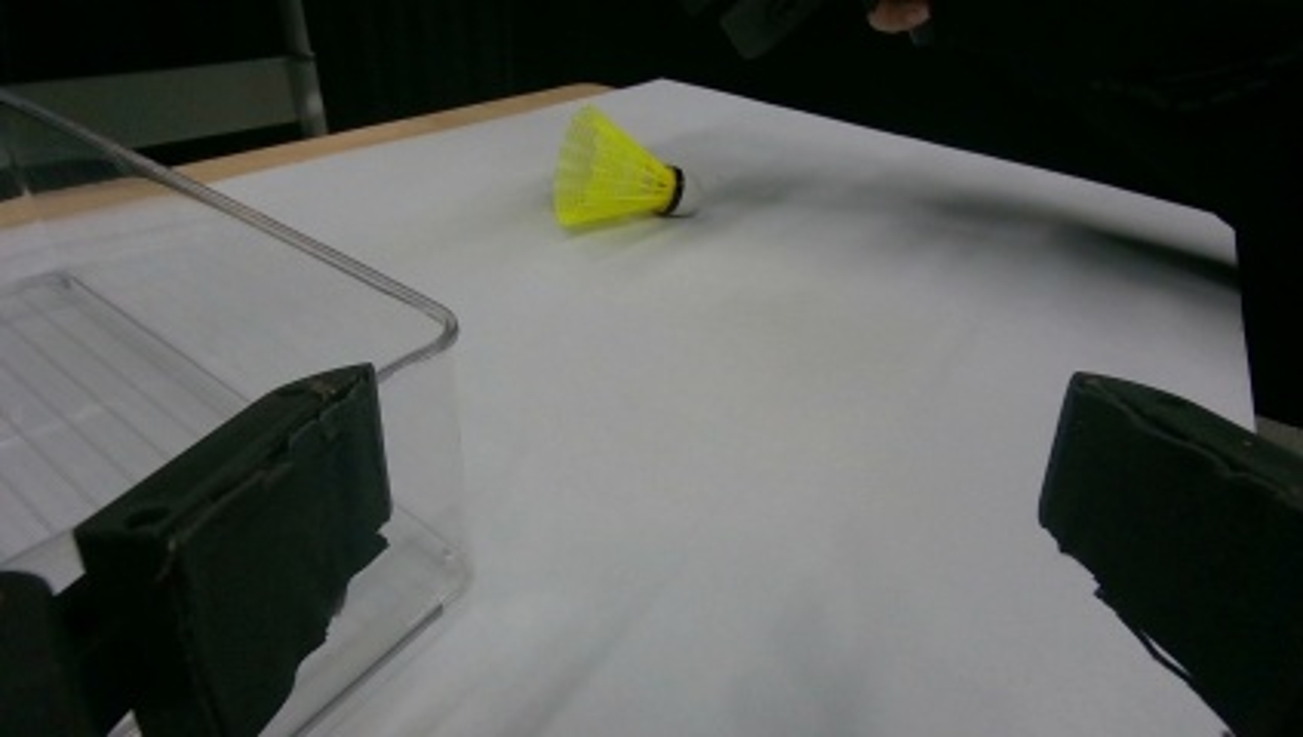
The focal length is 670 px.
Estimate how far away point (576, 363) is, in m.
0.266
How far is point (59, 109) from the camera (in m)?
1.302
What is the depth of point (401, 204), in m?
0.372
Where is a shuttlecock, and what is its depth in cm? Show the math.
Location: (616, 182)
Endpoints: (591, 221), (643, 149)
Size in pixels = √((643 - 591)² + (221 - 149)²) = 89 px
True size ≈ 4.9 cm
Depth = focal length · true size / size in pixels = 670 · 4.9 / 89 = 36.9 cm
